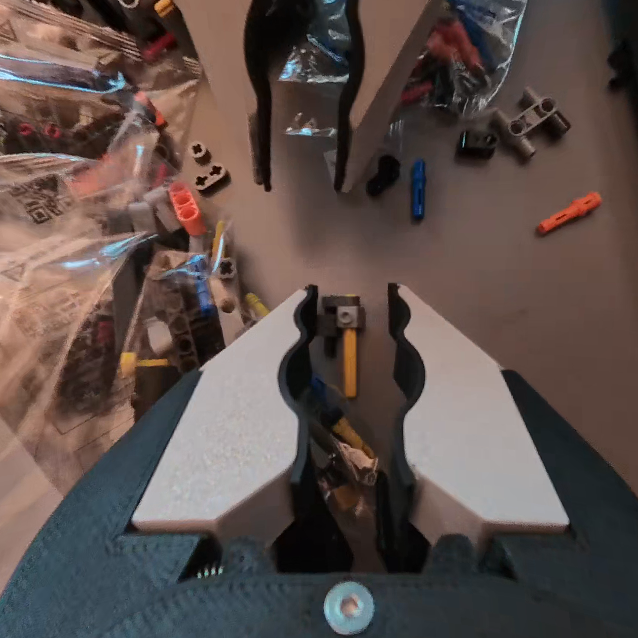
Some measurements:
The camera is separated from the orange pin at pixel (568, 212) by 150 mm.
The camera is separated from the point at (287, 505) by 71 mm.
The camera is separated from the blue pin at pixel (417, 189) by 160 mm.
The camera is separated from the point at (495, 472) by 66 mm.
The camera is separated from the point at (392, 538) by 142 mm.
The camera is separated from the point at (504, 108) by 167 mm.
